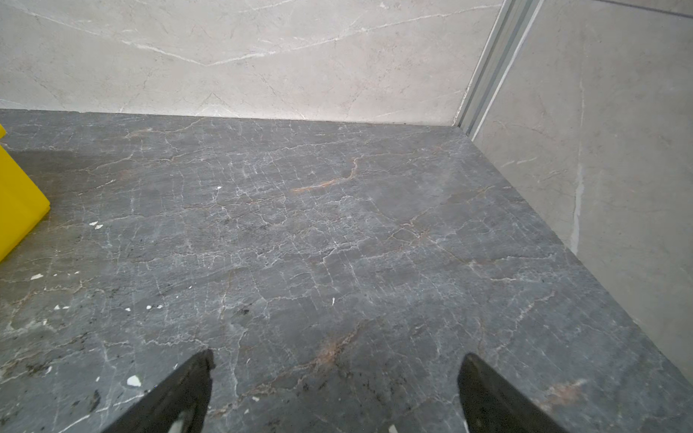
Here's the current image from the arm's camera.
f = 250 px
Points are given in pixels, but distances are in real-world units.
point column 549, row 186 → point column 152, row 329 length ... 0.470 metres
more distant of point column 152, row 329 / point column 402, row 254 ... point column 402, row 254
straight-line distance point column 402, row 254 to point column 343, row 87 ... 0.312 metres
